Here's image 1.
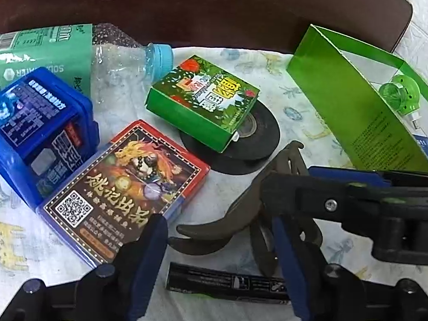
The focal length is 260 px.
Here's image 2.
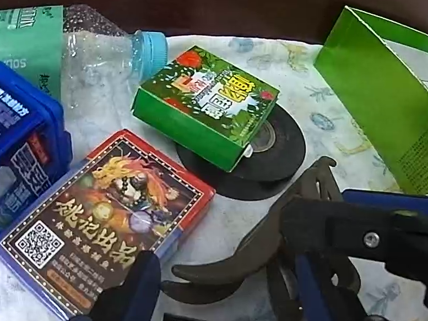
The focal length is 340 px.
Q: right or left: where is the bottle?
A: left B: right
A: A
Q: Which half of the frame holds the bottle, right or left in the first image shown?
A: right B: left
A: B
